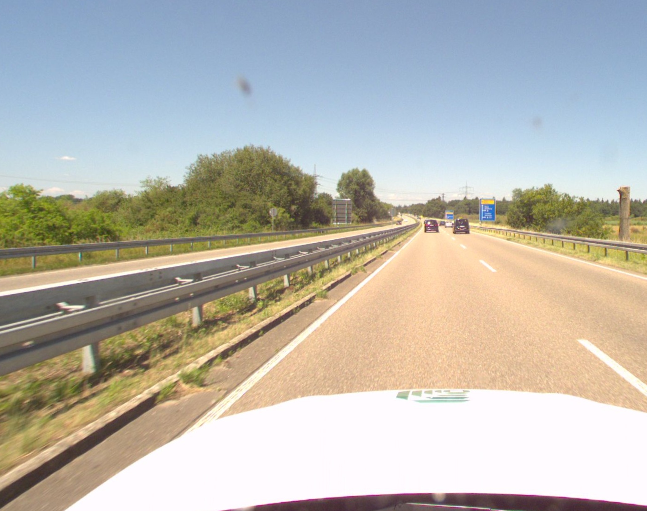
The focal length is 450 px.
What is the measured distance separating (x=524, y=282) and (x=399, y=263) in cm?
673

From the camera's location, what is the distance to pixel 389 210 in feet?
129

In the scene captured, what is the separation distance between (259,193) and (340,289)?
43.5 meters

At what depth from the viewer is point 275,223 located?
49.4m

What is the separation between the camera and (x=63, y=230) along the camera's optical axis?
2355 cm

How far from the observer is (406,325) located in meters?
6.60

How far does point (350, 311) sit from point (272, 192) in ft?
150

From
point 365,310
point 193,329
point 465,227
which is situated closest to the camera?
point 193,329

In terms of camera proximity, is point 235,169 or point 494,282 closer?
point 494,282

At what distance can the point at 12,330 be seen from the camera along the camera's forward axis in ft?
12.9

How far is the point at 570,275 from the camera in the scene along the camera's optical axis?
1135cm

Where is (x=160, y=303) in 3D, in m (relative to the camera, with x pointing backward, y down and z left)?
(-5.78, 0.52, 1.76)

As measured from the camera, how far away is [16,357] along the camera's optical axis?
156 inches

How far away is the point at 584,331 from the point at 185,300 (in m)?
5.16

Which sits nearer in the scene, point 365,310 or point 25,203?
point 365,310

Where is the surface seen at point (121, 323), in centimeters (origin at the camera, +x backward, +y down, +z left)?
(-505, 63, 188)

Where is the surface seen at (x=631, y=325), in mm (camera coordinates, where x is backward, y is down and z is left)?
(-5691, 1023, -4337)

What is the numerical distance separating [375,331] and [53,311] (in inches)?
139

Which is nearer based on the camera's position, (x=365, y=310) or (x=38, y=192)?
(x=365, y=310)

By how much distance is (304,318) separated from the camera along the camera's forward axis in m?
7.68

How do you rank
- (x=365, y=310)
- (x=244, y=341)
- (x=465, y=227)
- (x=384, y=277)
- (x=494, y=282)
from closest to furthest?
(x=244, y=341), (x=365, y=310), (x=494, y=282), (x=384, y=277), (x=465, y=227)

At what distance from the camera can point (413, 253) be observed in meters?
21.4

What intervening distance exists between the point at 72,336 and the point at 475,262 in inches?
533
